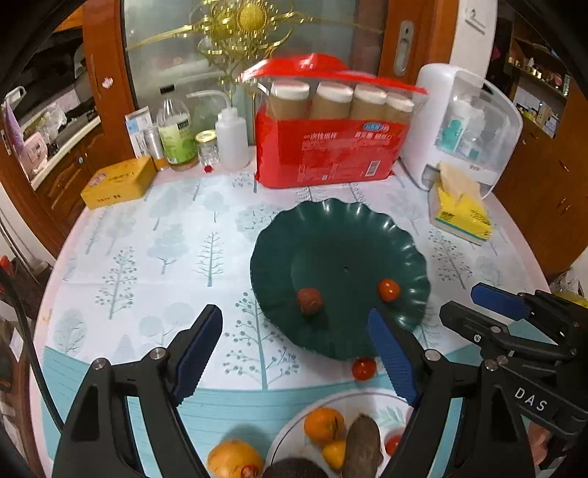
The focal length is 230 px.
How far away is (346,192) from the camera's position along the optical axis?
0.411 meters

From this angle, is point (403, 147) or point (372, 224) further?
point (403, 147)

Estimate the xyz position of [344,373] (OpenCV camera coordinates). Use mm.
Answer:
(58, 140, 223)

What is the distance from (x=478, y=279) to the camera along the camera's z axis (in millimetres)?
300

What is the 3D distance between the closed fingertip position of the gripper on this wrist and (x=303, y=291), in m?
0.123

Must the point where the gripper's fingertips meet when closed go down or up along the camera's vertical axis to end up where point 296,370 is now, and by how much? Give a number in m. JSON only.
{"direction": "down", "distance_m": 0.099}

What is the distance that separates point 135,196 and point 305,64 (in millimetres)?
405

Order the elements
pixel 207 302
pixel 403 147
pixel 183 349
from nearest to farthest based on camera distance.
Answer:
pixel 183 349 → pixel 207 302 → pixel 403 147

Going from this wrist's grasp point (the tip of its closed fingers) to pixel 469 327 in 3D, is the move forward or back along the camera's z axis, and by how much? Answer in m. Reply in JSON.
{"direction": "back", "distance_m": 0.029}

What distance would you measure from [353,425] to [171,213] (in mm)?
408

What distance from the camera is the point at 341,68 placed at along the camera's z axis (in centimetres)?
25.6

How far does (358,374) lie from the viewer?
0.677 feet

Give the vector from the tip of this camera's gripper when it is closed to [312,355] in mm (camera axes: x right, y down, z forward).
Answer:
(23, 85, 105)

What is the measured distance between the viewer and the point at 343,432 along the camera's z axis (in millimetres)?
173

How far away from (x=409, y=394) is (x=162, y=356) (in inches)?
3.62

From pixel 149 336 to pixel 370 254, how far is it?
324mm

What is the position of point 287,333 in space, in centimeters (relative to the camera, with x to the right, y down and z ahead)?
(-0.5, 8.8, 22.7)

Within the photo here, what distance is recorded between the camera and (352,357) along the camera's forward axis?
0.211m

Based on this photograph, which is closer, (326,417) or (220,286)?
(326,417)

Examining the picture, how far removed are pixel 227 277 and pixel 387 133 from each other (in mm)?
349

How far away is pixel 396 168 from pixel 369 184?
125mm

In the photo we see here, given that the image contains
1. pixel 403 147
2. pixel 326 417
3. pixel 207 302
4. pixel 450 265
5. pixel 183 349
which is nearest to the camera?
pixel 183 349

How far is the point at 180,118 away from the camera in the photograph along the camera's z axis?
1.189ft

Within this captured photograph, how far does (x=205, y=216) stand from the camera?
359 millimetres

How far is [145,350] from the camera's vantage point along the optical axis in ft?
0.721

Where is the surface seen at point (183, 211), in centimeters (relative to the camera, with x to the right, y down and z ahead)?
(-19.4, -6.6, 36.5)

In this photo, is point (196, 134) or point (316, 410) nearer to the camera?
point (316, 410)
